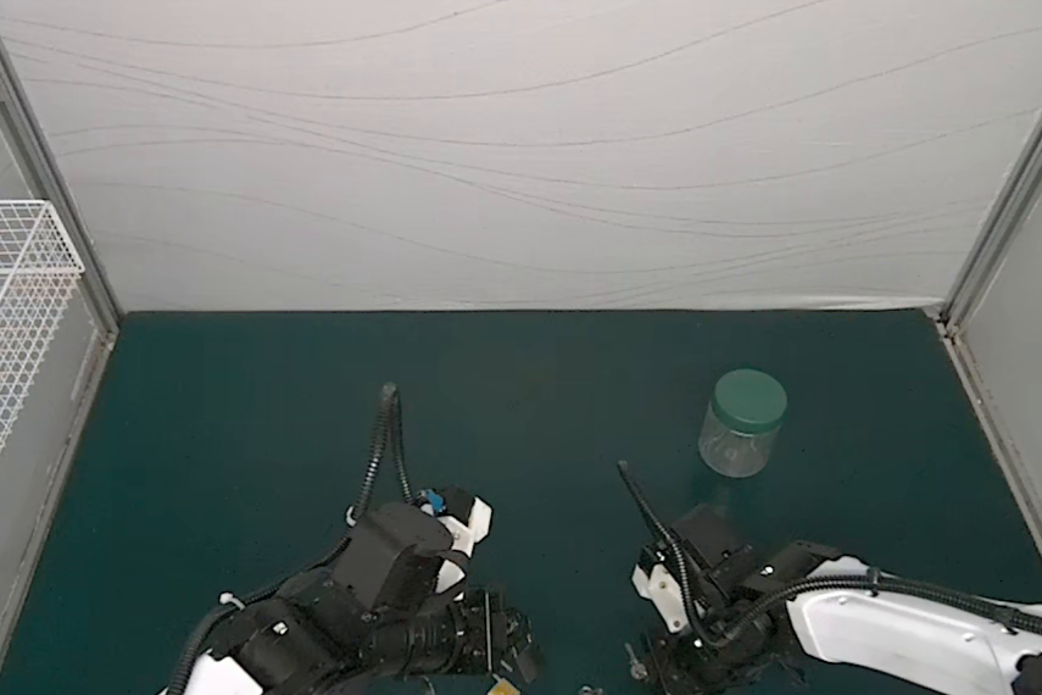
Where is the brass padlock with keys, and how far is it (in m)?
(501, 693), 0.890 m
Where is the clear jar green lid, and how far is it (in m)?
(748, 405), 1.011 m
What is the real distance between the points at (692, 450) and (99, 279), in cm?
81.3
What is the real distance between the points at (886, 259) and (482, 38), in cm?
62.9
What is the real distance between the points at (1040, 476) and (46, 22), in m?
1.275
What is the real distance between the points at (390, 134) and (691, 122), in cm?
35.7
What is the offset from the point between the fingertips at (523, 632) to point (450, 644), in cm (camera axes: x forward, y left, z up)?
-10.0, 5.7, 1.7
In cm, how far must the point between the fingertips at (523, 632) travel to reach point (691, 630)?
14.8
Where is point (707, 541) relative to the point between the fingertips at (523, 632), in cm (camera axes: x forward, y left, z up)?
-3.4, -15.1, 8.3
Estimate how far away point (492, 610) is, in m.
0.676
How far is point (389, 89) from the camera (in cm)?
99.8
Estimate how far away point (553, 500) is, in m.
0.750
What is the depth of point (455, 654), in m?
0.674
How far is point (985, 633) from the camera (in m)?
0.523
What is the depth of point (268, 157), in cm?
107.2
